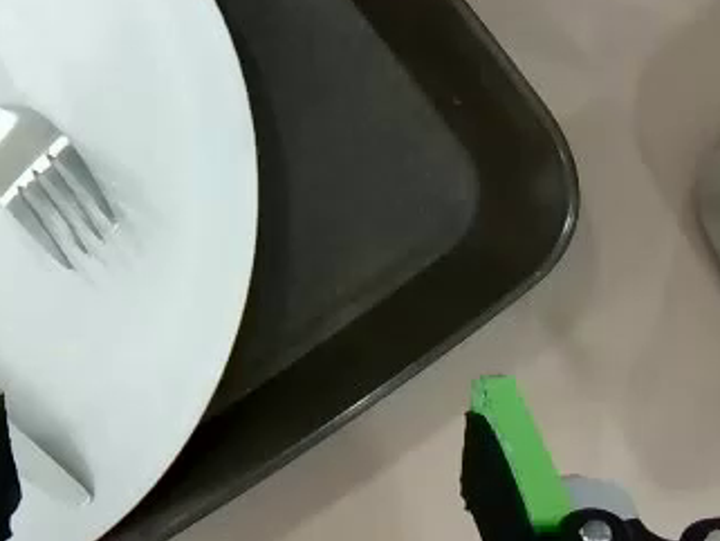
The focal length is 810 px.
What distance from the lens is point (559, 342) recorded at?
9.57 inches

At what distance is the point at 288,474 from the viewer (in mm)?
240

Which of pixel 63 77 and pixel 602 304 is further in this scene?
pixel 602 304

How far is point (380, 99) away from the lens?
9.46 inches

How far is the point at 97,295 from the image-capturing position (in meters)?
0.225

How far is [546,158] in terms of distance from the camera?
23.3 cm

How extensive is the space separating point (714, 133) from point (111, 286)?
0.193 m

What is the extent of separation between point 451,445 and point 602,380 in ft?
0.164

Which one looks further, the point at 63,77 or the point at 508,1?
the point at 508,1

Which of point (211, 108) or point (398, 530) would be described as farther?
point (398, 530)

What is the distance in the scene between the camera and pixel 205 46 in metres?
0.214

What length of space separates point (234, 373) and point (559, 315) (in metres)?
0.099

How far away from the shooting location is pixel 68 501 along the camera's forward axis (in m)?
0.216

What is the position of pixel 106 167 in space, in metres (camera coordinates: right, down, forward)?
(-0.072, -0.029, 0.222)

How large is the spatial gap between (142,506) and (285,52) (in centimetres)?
14.2

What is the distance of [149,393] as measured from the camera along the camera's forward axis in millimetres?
218

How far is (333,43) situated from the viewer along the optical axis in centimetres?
24.0

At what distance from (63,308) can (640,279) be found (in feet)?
0.569

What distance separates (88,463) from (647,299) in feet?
0.567

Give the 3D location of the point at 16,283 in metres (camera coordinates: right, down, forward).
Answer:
(-0.101, 0.005, 0.227)

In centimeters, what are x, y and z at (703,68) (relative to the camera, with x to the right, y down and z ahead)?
(11.4, -6.2, 24.5)
